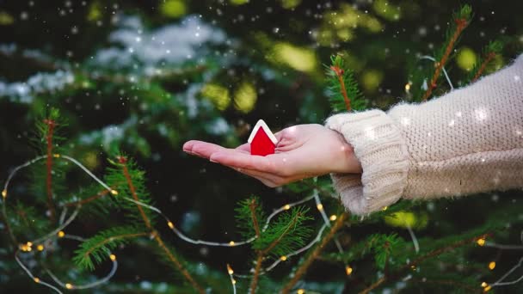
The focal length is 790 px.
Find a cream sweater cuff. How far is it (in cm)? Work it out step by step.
Location: (372, 160)
Edge pixels: (367, 111), (375, 211)
Apparent size = sqrt((375 - 367)^2 + (211 - 111)^2) = 100 px
Physical size ≈ 10.3 cm
Depth = focal length * physical size / apparent size = 790 * 10.3 / 100 = 81.4 cm
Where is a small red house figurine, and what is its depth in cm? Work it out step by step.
Location: (261, 139)
Edge pixels: (260, 119), (264, 156)
Apparent size = sqrt((264 - 260)^2 + (156 - 119)^2) = 37 px
Physical size ≈ 3.9 cm
Depth = focal length * physical size / apparent size = 790 * 3.9 / 37 = 83.3 cm
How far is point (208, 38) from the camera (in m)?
1.168
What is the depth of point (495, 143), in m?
0.814
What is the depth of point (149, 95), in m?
1.076
